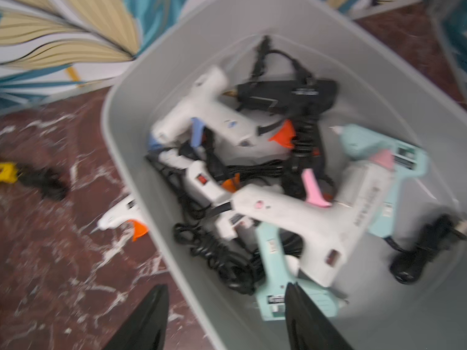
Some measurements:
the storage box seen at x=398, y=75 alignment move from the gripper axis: 19.5 cm to the right, then 7.9 cm up
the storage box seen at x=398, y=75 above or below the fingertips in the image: above
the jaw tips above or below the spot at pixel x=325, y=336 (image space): above
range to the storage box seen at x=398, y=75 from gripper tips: 28.7 cm
